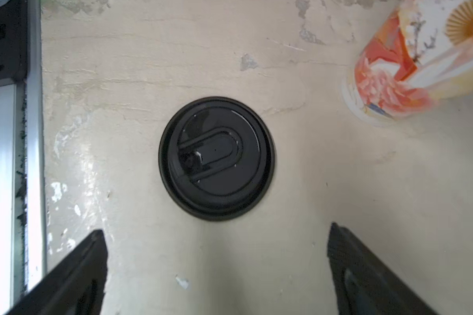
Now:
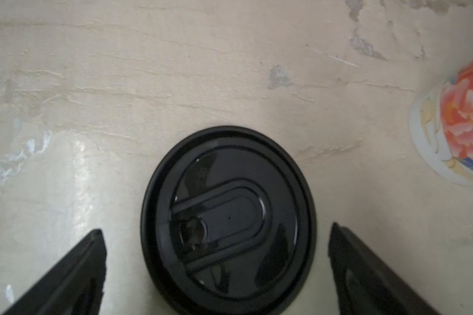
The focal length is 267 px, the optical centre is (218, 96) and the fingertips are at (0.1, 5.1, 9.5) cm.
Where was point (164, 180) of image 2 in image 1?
[172, 131]
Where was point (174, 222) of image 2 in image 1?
[181, 154]
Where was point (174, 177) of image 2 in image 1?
[178, 128]
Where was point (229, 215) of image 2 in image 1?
[215, 148]
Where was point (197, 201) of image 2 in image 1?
[194, 141]
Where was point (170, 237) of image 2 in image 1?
[179, 162]
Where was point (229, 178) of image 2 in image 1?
[215, 127]
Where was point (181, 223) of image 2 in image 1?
[184, 156]
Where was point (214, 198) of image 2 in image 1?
[205, 139]
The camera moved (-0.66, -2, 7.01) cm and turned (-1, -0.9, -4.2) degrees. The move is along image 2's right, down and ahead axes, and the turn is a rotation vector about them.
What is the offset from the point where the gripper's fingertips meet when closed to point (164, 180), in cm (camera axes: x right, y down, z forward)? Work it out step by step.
Match in image 1: (172, 131)
Lens distortion: small
With the camera's turn undone = (172, 131) rotated by (1, 0.9, 4.2) degrees = (174, 123)
Disparity in y = 123 - 180 = -57 px
Pixels from centre = 123 - 96 = 27 px
Depth = (focal length · move down - pixels from centre · move ahead) / disparity = (267 · (-2) - 27 · 7.01) / (-57) = (-534 - 189.27) / (-57) = -723.27 / (-57) = 12.7 cm
Right of the camera ≈ -2.6 cm
Down from the camera ≈ 3.8 cm
From the fingertips = (right, down, depth) - fingertips = (-2.6, 3.8, 12.7) - (0.1, 5.1, 9.5) = (-2.7, -1.3, 3.2) cm
Between the fingers? no
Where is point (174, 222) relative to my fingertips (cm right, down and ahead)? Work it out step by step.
Match in image 1: (181, 154)
Lens distortion: small
With the camera's turn undone = (181, 154) rotated by (1, 0.9, 4.2) degrees = (181, 146)
Disparity in y = 146 - 222 = -76 px
Pixels from centre = 146 - 96 = 50 px
Depth = (focal length · move down - pixels from centre · move ahead) / disparity = (267 · (-2) - 50 · 7.01) / (-76) = (-534 - 350.5) / (-76) = -884.5 / (-76) = 11.6 cm
Right of the camera ≈ -1.9 cm
Down from the camera ≈ 5.1 cm
From the fingertips = (right, down, depth) - fingertips = (-1.9, 5.1, 11.6) - (0.1, 5.1, 9.5) = (-2.0, 0.0, 2.1) cm
Between the fingers? no
